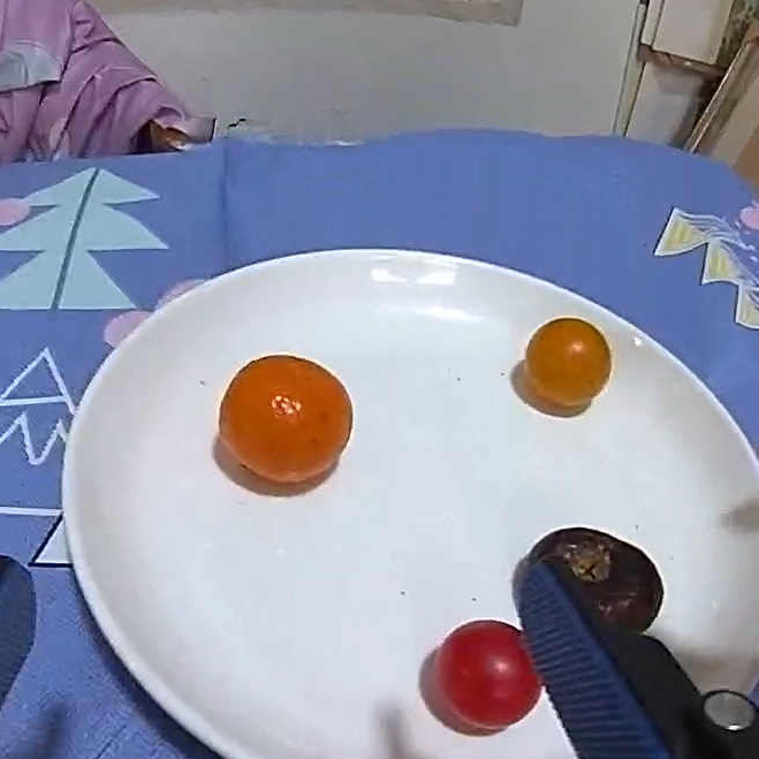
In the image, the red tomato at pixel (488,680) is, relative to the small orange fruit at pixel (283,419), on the right.
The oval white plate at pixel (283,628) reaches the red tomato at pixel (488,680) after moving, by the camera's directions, 5cm to the right, 0cm down and 4cm back.
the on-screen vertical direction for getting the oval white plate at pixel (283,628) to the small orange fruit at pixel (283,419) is up
